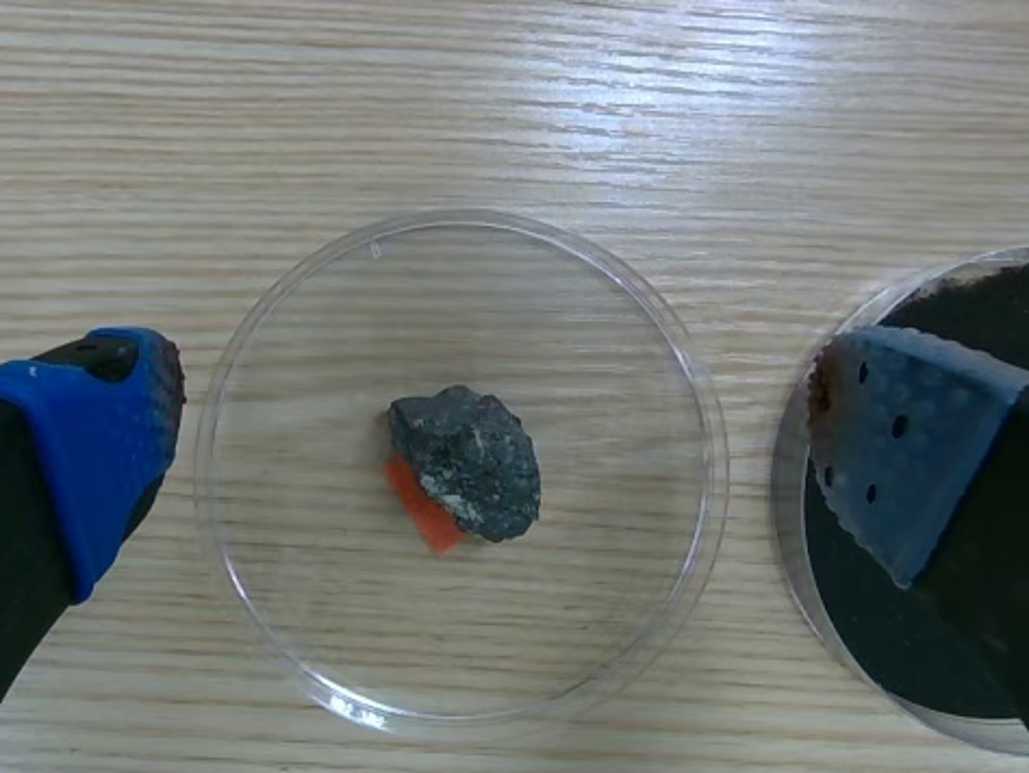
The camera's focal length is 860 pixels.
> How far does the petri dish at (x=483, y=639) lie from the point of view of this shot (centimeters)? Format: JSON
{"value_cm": 15.7}
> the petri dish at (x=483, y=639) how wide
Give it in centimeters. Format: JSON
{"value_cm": 9.5}
